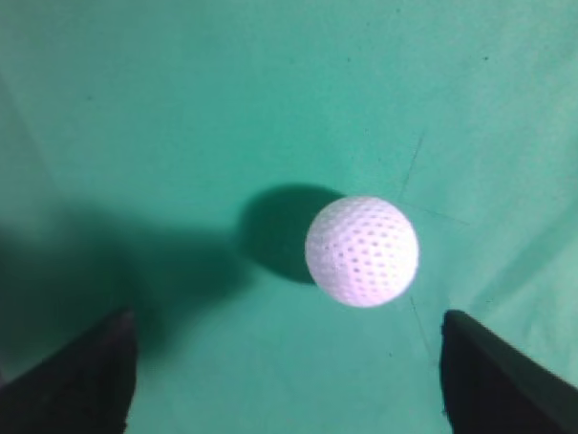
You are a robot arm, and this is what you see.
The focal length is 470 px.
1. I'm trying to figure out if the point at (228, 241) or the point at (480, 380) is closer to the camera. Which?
The point at (480, 380)
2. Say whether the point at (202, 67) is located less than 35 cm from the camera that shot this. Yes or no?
Yes
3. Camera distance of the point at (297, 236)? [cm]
19.9 cm
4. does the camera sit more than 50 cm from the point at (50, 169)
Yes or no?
No
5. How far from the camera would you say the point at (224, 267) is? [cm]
20.4 cm
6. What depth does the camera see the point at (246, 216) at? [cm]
20.1 cm
